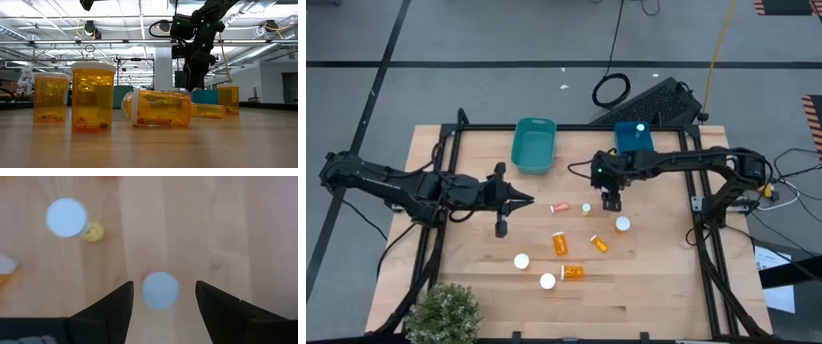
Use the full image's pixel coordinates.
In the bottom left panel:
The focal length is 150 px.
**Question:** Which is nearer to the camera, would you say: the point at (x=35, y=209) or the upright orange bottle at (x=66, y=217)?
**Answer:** Looks like the upright orange bottle at (x=66, y=217).

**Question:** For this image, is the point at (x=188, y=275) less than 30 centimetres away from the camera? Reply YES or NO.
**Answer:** YES

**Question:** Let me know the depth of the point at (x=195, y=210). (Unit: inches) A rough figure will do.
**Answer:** That's 7 inches.

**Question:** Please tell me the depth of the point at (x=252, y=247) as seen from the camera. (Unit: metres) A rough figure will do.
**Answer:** Approximately 0.17 metres.

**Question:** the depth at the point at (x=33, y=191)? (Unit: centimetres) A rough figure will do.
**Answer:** It's about 16 centimetres away.

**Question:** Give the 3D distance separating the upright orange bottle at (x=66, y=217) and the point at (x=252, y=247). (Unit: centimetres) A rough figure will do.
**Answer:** I'd say 19 centimetres.

